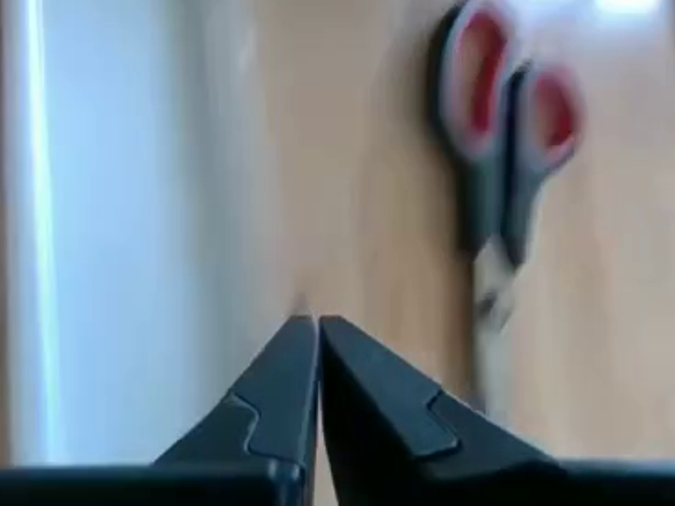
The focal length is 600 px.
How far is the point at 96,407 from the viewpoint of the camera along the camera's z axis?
0.125 metres

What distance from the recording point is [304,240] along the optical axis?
167 mm

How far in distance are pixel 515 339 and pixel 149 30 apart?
0.499ft

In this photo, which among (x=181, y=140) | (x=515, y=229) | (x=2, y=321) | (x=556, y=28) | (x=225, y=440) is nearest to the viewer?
(x=225, y=440)

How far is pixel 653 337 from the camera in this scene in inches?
10.33

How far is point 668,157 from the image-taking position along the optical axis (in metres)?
0.304

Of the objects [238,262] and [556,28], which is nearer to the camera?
[238,262]

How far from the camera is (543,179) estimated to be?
22.3 centimetres

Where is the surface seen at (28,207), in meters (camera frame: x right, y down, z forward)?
(-0.068, -0.010, 0.124)

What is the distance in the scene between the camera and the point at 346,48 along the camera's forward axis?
0.629ft

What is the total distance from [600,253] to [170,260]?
18.3 centimetres

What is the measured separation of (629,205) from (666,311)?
0.158 ft

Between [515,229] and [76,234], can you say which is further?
[515,229]

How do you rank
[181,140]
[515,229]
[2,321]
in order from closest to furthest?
1. [2,321]
2. [181,140]
3. [515,229]

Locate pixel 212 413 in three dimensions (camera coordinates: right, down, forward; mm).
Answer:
(-14, 18, 67)

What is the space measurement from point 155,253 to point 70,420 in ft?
0.139

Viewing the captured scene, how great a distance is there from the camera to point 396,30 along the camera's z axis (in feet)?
0.680

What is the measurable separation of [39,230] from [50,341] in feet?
0.080

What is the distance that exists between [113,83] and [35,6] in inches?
0.99

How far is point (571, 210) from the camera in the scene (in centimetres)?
24.7

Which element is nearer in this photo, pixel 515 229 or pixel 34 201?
pixel 34 201

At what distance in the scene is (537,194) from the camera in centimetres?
22.0

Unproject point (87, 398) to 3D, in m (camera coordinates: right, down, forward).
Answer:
(-0.054, 0.032, 0.124)
